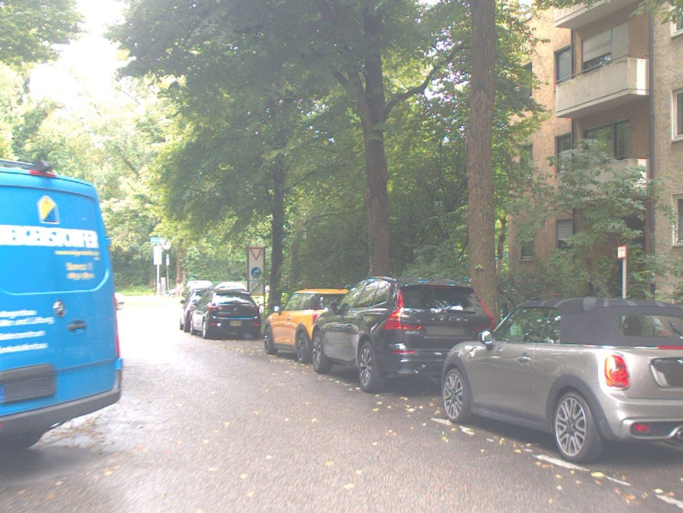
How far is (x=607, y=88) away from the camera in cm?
2655

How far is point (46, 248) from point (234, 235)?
28.5 meters

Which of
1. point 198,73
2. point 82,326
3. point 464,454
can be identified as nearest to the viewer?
point 82,326

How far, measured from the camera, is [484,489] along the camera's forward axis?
6.78 meters

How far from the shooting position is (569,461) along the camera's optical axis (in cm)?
795

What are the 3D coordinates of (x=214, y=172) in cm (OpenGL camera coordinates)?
(-461, 288, -3309)

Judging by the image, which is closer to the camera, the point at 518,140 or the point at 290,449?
the point at 290,449

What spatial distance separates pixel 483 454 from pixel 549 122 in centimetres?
2465

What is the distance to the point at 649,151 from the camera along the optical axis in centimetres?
2590

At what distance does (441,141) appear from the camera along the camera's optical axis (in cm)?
2908

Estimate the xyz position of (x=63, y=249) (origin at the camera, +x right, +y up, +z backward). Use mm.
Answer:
(-2192, 47, -7219)

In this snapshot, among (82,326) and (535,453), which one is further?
(535,453)

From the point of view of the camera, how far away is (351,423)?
32.7ft

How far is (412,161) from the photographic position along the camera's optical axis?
27675 millimetres

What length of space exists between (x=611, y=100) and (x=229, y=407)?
62.3 ft

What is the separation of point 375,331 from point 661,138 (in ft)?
52.0

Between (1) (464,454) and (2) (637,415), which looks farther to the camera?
(1) (464,454)

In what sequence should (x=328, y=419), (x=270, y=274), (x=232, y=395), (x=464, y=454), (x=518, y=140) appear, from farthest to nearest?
(x=270, y=274)
(x=518, y=140)
(x=232, y=395)
(x=328, y=419)
(x=464, y=454)

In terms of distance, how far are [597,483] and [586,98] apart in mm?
22130

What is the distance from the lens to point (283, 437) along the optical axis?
29.4ft

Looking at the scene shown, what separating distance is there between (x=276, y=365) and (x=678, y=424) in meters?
10.3

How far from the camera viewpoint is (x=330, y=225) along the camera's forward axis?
94.5 feet

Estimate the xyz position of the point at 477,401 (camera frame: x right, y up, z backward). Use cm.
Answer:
(151, -154, -986)
